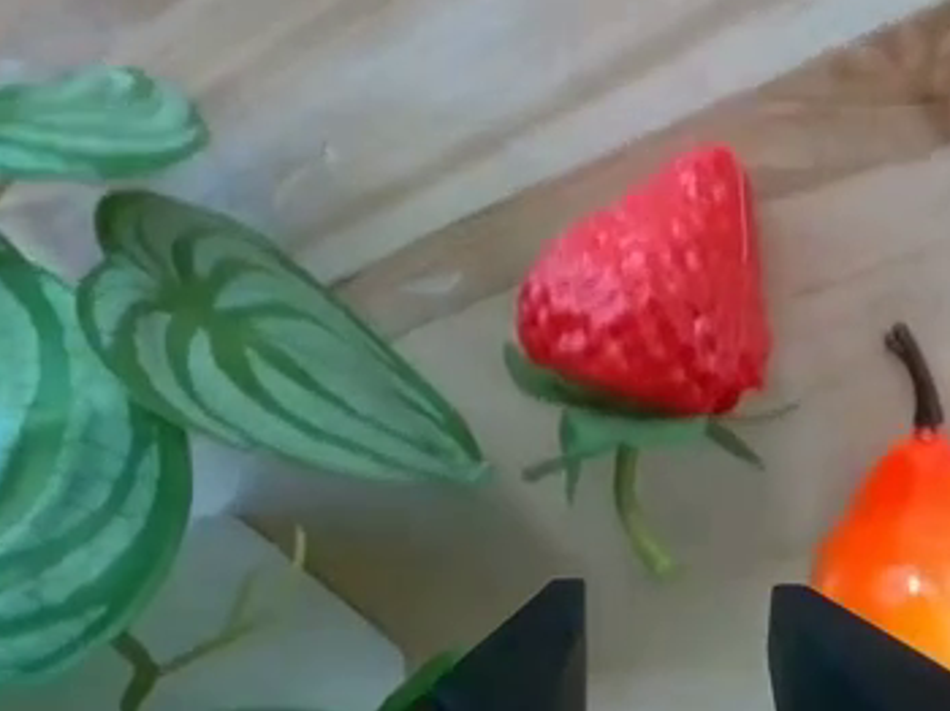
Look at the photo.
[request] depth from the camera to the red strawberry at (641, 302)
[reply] 4.1 in
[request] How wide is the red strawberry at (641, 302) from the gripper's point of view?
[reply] 1.2 in
